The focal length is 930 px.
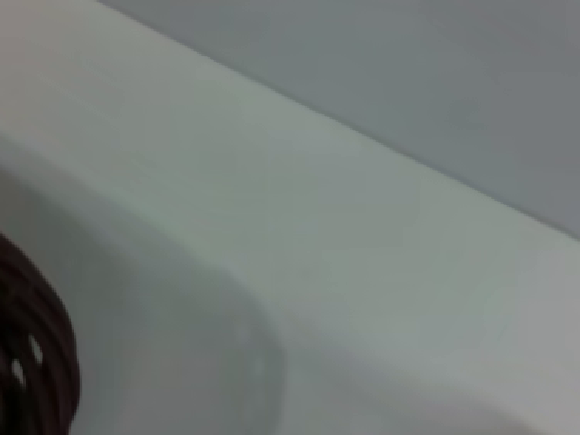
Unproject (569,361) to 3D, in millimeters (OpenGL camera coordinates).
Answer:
(92, -48, -305)

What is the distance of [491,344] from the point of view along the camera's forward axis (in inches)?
12.20

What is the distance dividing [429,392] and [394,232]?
0.059m

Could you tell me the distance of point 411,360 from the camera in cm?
31.0

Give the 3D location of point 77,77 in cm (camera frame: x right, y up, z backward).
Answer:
(-8.2, 5.4, -36.8)

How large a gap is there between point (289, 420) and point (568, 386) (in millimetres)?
92

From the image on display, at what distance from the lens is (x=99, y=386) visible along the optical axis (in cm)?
31.6

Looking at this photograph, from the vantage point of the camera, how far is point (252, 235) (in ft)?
1.098

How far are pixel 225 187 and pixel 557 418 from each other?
14.1 centimetres

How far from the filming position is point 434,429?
0.300 meters

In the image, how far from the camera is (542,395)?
30.1cm

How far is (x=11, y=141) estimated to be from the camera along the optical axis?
357 mm

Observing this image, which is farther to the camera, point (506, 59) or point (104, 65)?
point (104, 65)

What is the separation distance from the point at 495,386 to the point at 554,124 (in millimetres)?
92

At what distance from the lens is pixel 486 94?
0.882ft

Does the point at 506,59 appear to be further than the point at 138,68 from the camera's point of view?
No

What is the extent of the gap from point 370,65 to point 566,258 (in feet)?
0.321

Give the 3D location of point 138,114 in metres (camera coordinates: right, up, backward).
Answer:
(-0.058, 0.039, -0.360)

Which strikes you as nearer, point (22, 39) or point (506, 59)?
point (506, 59)

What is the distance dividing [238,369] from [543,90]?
0.137 meters

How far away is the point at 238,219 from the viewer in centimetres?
33.8
